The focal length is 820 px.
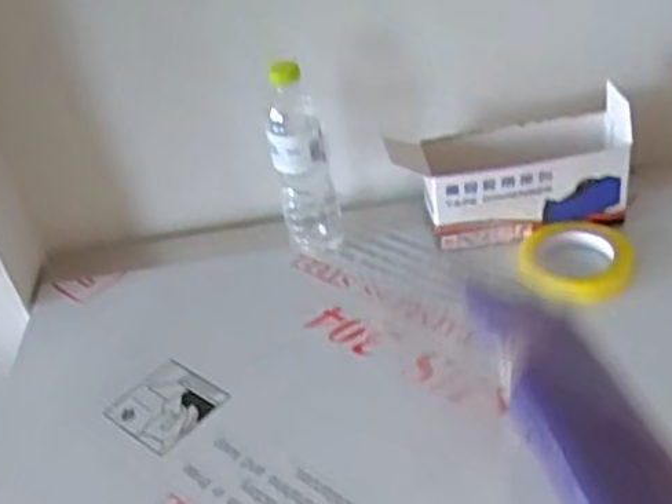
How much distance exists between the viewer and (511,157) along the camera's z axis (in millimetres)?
881

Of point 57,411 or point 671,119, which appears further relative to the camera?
point 671,119

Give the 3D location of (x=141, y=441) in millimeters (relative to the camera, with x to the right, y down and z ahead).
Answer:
(-180, 175, 757)

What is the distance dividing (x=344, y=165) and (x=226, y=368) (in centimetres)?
32.6

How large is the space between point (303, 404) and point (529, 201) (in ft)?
1.082

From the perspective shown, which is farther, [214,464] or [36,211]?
[36,211]

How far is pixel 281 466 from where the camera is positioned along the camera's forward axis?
721mm

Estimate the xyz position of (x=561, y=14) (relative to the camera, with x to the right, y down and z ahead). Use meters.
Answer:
(0.365, -0.385, 1.346)

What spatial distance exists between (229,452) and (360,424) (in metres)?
0.121

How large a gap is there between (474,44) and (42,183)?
73.2cm

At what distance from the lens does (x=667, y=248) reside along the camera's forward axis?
33.81 inches

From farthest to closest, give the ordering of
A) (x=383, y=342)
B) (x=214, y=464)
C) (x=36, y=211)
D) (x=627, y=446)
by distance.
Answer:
(x=36, y=211) → (x=383, y=342) → (x=214, y=464) → (x=627, y=446)

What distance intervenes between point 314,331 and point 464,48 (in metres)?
0.697

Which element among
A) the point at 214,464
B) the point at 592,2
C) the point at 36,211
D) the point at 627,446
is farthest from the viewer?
the point at 592,2

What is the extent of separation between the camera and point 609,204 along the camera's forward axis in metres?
0.902

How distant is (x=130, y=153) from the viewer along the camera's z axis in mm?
1080

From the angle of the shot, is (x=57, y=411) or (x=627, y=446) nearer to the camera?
(x=627, y=446)

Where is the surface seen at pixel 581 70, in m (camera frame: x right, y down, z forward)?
(0.407, -0.300, 1.376)

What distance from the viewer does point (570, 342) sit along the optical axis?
12.62 inches

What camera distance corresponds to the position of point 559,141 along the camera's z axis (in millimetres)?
885

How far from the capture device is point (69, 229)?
1.049 metres

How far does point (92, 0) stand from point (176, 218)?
0.296m

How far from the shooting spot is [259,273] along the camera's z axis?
36.93 inches
